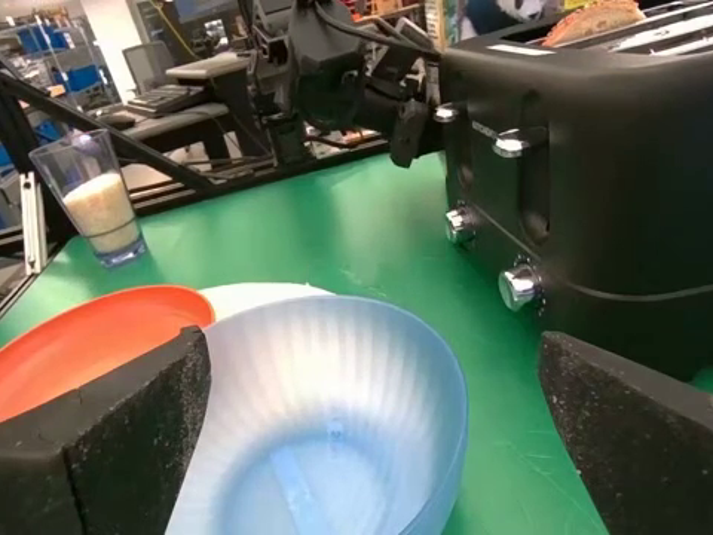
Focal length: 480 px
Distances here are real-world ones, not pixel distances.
A straight line from pixel <230, 263> to pixel <569, 265> would be 35 cm long.
In terms of distance to the camera, between pixel <230, 263> and pixel <471, 409> the larger belongs to pixel <230, 263>.
The z-distance from the camera to pixel <181, 192> is 71 cm.
